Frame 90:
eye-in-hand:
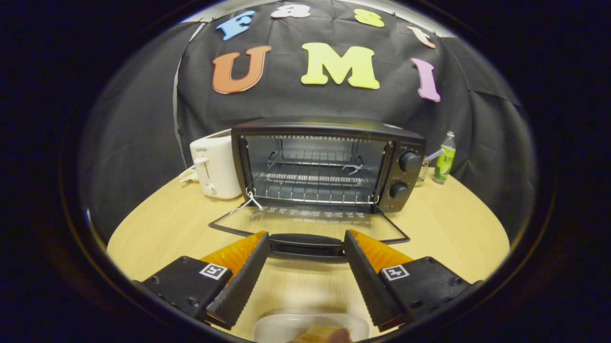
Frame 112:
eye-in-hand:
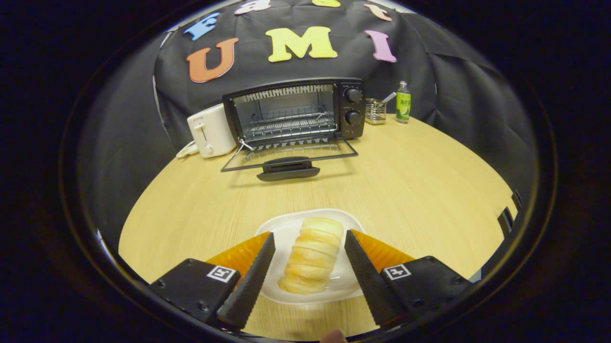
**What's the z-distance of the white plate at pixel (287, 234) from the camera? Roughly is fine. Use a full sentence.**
The distance between the lens and the white plate at pixel (287, 234) is 7 inches.

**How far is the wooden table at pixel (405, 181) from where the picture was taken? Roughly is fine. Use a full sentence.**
From the viewpoint of this photo, the wooden table at pixel (405, 181) is 9 inches away.

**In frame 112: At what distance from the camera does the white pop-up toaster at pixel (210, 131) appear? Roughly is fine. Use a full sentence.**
The z-distance from the camera to the white pop-up toaster at pixel (210, 131) is 13 inches.

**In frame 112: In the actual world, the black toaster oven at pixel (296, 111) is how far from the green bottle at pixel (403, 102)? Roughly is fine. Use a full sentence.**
A straight line from the black toaster oven at pixel (296, 111) to the green bottle at pixel (403, 102) would be 16 inches long.

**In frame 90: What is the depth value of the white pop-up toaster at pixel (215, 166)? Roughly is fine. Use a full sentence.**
In camera coordinates, the white pop-up toaster at pixel (215, 166) has a depth of 11 inches.

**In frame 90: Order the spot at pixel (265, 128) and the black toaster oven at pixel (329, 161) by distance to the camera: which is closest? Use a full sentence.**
Of the spot at pixel (265, 128) and the black toaster oven at pixel (329, 161), the shallower in depth is the spot at pixel (265, 128).

